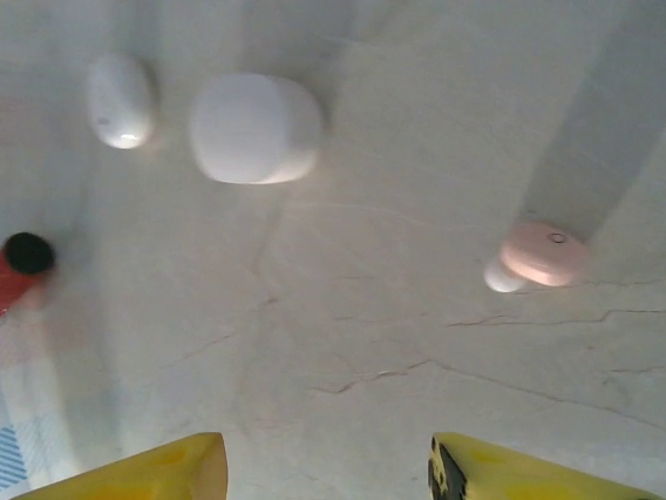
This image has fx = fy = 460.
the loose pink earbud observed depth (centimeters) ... 12
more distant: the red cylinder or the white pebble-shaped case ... red cylinder
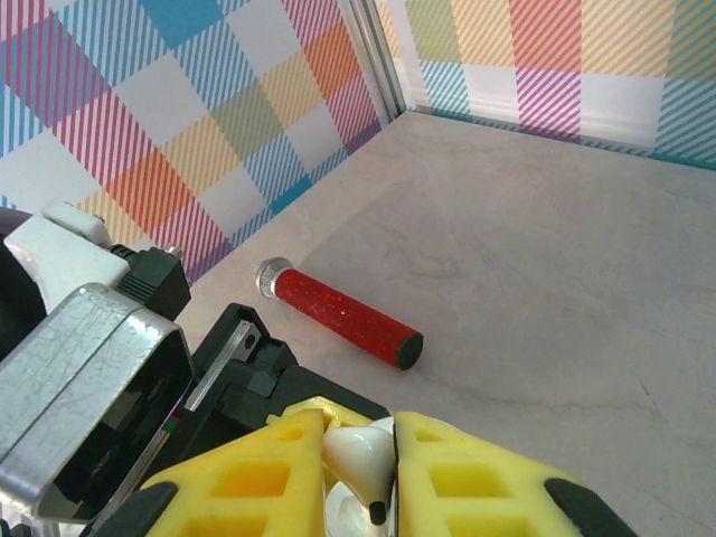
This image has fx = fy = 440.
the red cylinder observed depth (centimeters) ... 44
